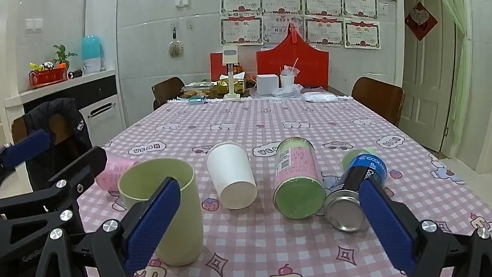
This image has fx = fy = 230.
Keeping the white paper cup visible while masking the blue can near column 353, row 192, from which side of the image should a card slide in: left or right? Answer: right
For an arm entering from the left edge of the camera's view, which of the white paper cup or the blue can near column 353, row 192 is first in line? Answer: the white paper cup
